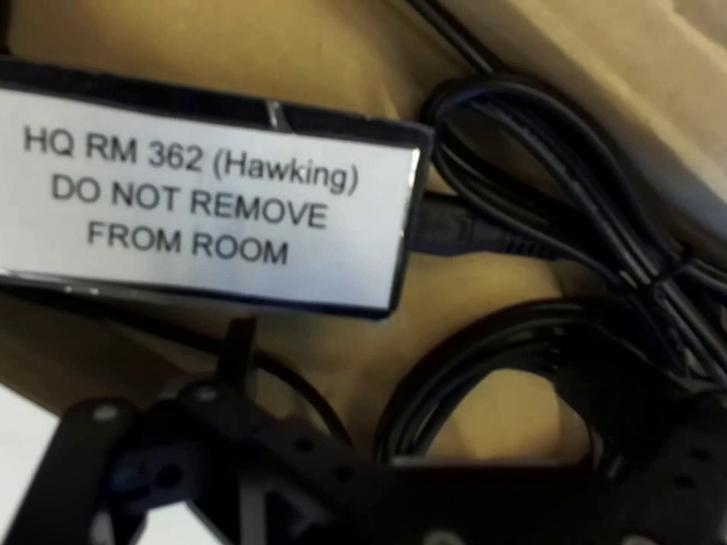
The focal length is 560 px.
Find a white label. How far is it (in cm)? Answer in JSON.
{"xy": [101, 191], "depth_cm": 12.4}
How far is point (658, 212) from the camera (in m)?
0.148
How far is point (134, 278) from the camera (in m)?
0.129
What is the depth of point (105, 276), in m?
0.129
